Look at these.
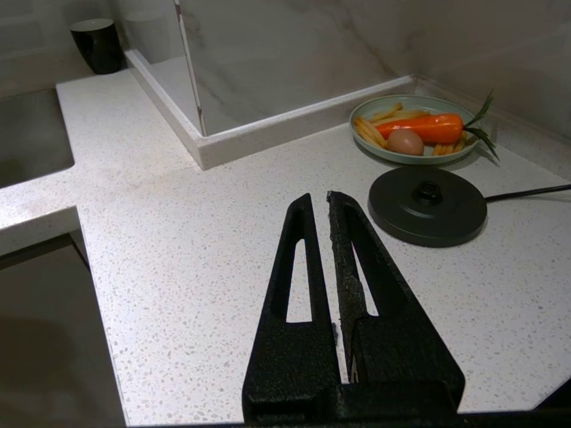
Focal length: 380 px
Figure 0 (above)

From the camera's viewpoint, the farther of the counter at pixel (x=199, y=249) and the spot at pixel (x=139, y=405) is the counter at pixel (x=199, y=249).
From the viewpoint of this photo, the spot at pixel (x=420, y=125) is 55 centimeters away.
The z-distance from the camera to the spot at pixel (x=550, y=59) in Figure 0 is 49 centimeters.
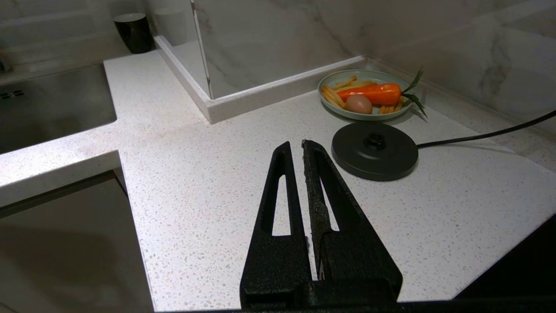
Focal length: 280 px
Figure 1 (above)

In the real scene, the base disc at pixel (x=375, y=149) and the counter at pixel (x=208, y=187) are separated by 27 centimeters, point to point.
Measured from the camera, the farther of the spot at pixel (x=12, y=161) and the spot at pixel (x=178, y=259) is the spot at pixel (x=12, y=161).
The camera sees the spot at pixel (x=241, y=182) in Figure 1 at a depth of 44 centimeters.
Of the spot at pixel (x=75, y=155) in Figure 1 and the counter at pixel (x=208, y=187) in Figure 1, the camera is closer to the counter at pixel (x=208, y=187) in Figure 1.
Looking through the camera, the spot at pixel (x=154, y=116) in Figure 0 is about 70 centimeters away.
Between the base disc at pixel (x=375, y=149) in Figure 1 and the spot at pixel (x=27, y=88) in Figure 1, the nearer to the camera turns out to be the base disc at pixel (x=375, y=149) in Figure 1.
